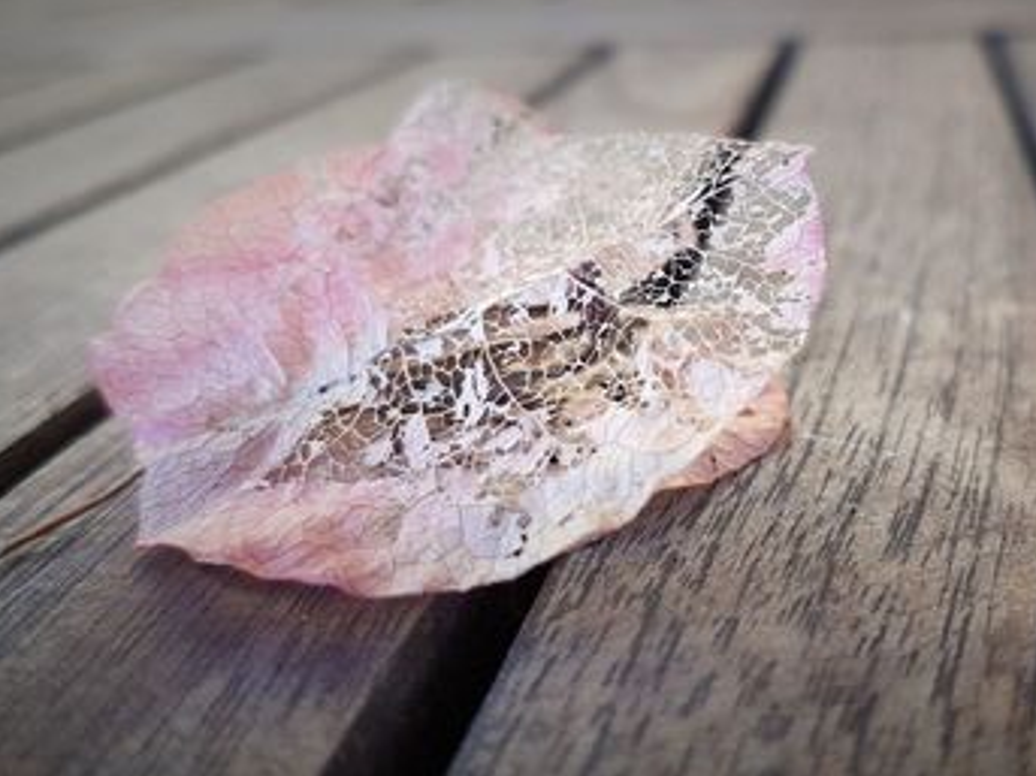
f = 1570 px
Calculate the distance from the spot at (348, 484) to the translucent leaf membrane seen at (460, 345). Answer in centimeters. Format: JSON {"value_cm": 2}
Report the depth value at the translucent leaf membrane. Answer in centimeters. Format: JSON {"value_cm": 15}
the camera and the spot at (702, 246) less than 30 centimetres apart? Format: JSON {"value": true}
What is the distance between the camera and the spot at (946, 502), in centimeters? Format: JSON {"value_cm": 15}
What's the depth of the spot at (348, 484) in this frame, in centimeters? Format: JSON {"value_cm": 15}
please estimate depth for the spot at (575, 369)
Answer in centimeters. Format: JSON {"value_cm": 15}
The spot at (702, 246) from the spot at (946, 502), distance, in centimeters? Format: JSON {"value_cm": 3}
